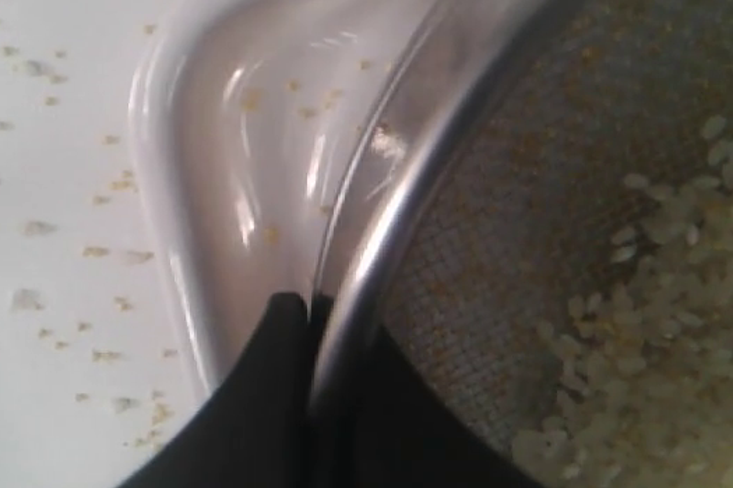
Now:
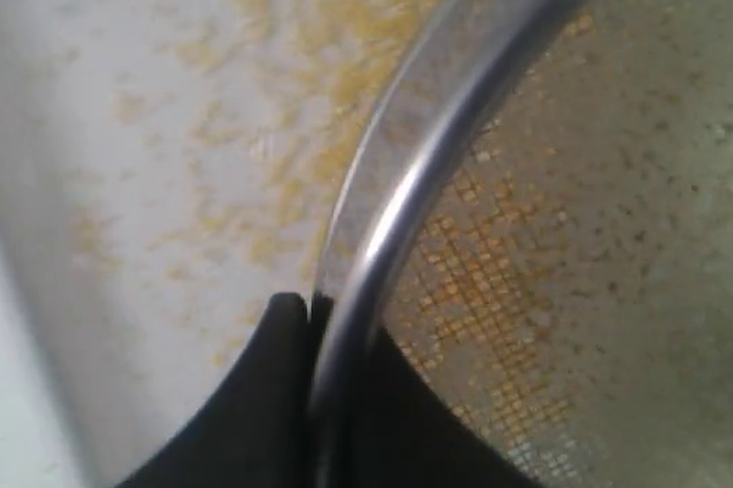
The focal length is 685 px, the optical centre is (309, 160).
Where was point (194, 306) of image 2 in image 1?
hidden
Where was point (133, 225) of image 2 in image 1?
hidden
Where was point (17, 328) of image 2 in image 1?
hidden
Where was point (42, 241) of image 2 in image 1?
hidden
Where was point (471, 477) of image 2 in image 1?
on the gripper
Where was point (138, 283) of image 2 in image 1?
hidden
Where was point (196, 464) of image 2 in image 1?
on the gripper
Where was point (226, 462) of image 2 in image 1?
on the gripper
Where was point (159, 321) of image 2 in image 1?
hidden
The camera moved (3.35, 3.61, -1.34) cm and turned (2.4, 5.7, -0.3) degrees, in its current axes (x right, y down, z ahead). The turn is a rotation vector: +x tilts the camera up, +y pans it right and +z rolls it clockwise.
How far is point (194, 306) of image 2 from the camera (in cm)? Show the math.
In image 1: hidden, so can't triangulate
Estimated depth ≈ 16.3 cm
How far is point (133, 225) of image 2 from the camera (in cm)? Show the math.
In image 1: hidden, so can't triangulate
Estimated depth ≈ 15.6 cm
